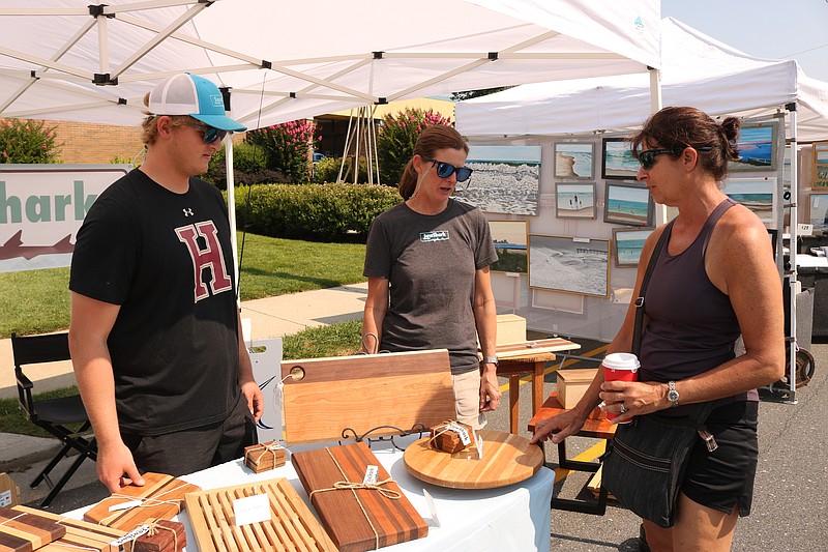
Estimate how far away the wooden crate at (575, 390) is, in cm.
361.7
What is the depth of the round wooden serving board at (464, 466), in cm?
188.3
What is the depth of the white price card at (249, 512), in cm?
159.4
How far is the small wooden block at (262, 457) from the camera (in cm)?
198.6
